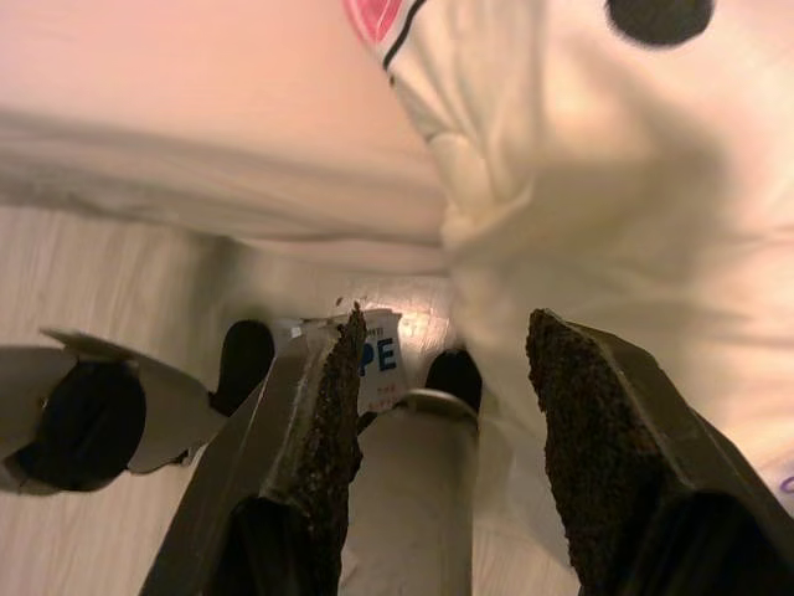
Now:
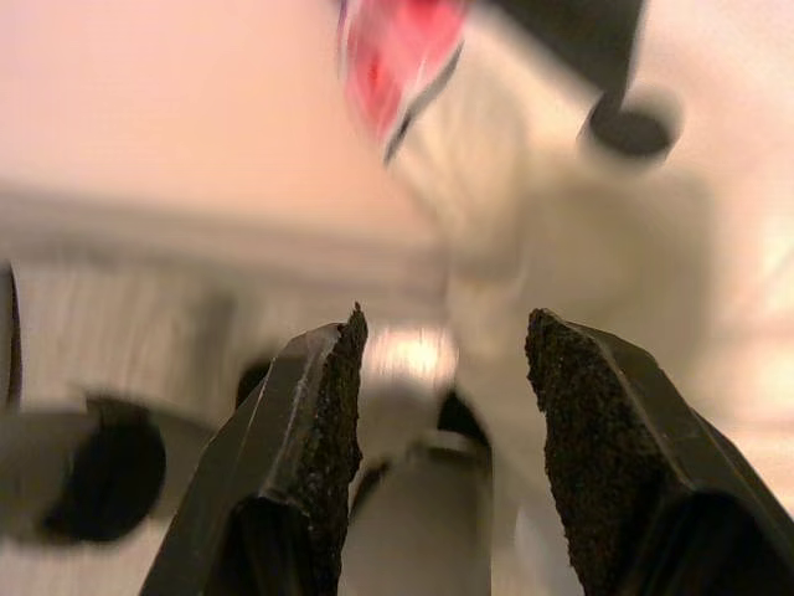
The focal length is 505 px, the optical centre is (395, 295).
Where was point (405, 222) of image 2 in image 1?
[401, 151]
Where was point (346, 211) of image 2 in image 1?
[340, 137]
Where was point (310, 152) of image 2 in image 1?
[304, 71]
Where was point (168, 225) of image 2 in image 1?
[151, 149]
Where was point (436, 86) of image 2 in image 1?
out of view
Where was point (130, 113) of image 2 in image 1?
[110, 23]
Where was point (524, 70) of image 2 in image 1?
out of view
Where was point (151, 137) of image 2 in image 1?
[134, 51]
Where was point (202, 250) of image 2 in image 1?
[188, 178]
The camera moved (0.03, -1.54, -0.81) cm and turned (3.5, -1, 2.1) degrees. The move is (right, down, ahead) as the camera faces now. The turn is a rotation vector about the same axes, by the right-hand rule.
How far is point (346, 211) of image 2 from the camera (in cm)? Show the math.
Same point in image 1: (340, 137)
Lens distortion: small
With the camera's turn undone = (340, 137) rotated by (-3.5, 1, -2.1) degrees = (345, 172)
Shift in y = 172 − 211 = -39 px
Pixels from centre = 172 − 295 = -123 px
Depth = (focal length × move down − pixels from centre × move ahead) / shift = (505 × (-1.54) − (-123) × (-0.81)) / (-39) = (-777.7 − 99.63) / (-39) = -877.33 / (-39) = 22.5 cm
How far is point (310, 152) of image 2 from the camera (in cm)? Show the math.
Same point in image 1: (304, 71)
Lens distortion: small
With the camera's turn undone = (304, 71) rotated by (-3.5, 1, -2.1) degrees = (308, 111)
Shift in y = 111 − 152 = -41 px
Pixels from centre = 111 − 295 = -184 px
Depth = (focal length × move down − pixels from centre × move ahead) / shift = (505 × (-1.54) − (-184) × (-0.81)) / (-41) = (-777.7 − 149.04) / (-41) = -926.74 / (-41) = 22.6 cm
